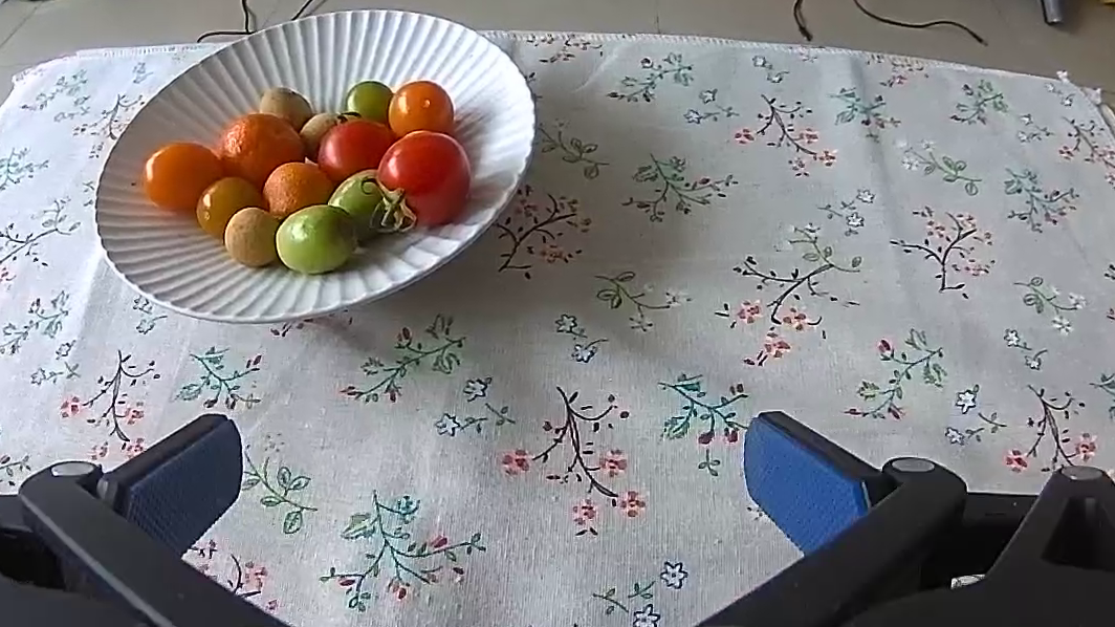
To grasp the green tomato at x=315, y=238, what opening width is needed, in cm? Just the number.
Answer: 3.2
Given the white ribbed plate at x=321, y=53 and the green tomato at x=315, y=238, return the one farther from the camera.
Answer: white ribbed plate
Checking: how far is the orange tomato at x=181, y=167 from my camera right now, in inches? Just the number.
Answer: 13.0
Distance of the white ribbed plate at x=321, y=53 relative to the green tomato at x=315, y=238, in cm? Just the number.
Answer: 15.1
